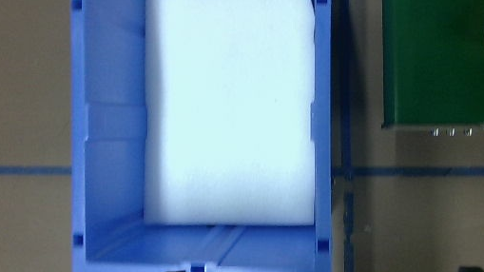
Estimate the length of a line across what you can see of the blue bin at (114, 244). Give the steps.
Real span: about 19.8 cm
Opposite edges: (72, 100), (329, 99)
Span in pixels = sqrt((329 - 72)^2 + (100 - 99)^2) = 257 px
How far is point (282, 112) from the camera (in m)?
0.430
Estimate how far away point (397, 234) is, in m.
0.451
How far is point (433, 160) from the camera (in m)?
0.447
